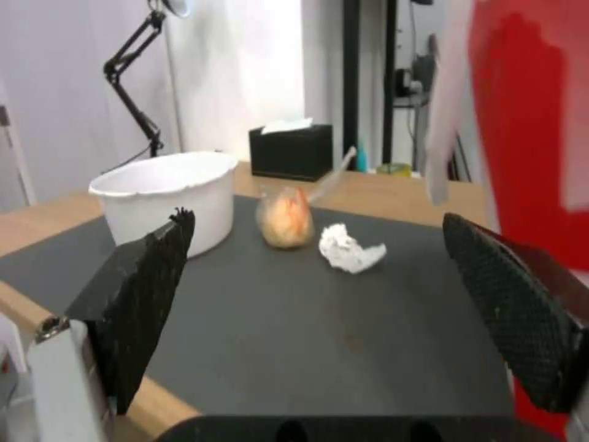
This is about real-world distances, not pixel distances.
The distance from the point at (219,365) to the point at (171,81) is 1.023 metres.
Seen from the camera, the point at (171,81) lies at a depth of 1.099 metres.
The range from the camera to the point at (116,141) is 1.237 metres.
